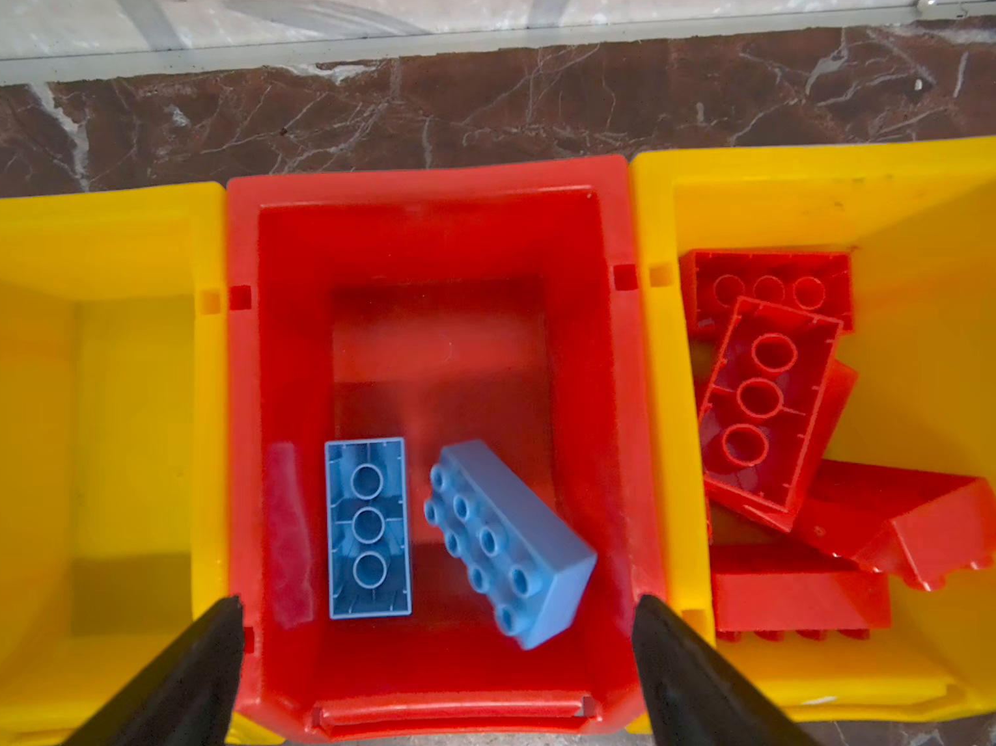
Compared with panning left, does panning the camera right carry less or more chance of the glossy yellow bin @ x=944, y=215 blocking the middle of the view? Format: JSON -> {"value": "more"}
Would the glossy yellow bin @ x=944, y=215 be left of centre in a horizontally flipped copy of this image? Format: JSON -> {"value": "yes"}
